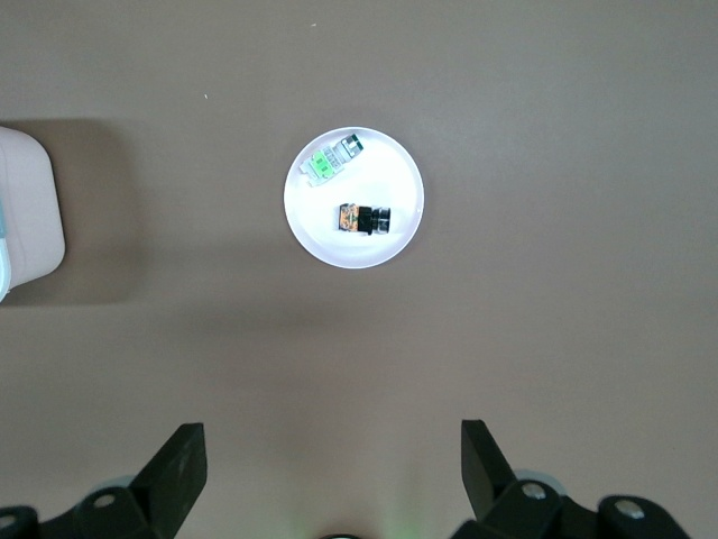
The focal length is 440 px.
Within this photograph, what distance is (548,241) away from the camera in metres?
0.591

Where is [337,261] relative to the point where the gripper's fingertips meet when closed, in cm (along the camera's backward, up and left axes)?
(-43.3, 7.4, 2.3)

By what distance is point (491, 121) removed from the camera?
1.852ft

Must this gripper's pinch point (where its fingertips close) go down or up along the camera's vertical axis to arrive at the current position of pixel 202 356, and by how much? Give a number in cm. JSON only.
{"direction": "down", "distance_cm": 6.7}

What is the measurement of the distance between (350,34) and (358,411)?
0.522m

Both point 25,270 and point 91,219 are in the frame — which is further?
point 91,219

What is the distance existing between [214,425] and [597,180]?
652 mm

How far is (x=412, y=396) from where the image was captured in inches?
25.28

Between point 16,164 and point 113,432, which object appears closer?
point 16,164

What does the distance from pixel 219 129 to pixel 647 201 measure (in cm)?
58.2

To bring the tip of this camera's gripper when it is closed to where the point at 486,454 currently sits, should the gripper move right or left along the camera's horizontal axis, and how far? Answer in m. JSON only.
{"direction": "right", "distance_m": 0.046}

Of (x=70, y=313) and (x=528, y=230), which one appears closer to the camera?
(x=528, y=230)

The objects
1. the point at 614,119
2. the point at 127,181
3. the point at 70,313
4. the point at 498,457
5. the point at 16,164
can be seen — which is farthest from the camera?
the point at 70,313

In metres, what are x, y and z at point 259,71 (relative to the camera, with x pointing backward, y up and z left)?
(-0.563, 0.261, 0.133)

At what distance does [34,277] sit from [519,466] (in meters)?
0.740

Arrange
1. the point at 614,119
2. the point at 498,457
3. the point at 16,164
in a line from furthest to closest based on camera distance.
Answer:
the point at 614,119 → the point at 16,164 → the point at 498,457

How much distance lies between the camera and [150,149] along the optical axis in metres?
0.587

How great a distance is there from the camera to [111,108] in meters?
0.578

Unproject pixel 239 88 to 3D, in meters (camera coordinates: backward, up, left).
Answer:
(-0.568, 0.241, 0.161)

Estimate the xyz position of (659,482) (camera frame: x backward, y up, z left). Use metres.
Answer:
(-0.654, -0.321, -0.452)

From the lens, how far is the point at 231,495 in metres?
0.686

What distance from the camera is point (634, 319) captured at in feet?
1.993

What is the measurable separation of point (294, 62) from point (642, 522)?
1.929ft

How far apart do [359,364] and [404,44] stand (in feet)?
1.435

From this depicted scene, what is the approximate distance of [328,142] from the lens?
0.562m

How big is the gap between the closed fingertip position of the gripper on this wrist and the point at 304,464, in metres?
0.565

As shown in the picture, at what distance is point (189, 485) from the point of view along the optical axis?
13.6 cm
